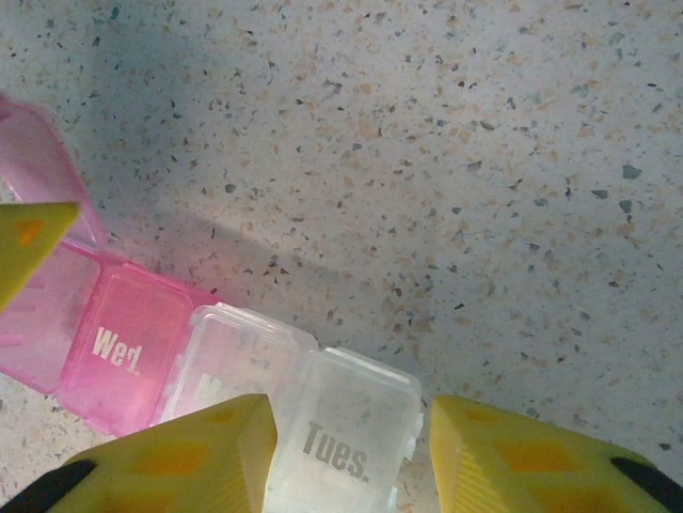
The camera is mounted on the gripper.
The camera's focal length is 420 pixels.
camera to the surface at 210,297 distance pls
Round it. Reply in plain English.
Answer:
The surface at 210,297 has a depth from the camera of 12 cm.
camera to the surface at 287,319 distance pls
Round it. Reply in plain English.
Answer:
The surface at 287,319 has a depth from the camera of 12 cm.
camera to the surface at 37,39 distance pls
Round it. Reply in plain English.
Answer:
The surface at 37,39 has a depth from the camera of 15 cm.
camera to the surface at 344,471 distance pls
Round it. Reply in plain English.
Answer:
The surface at 344,471 has a depth from the camera of 9 cm.
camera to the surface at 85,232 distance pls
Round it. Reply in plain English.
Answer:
The surface at 85,232 has a depth from the camera of 14 cm.
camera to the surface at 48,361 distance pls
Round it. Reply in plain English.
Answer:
The surface at 48,361 has a depth from the camera of 11 cm.
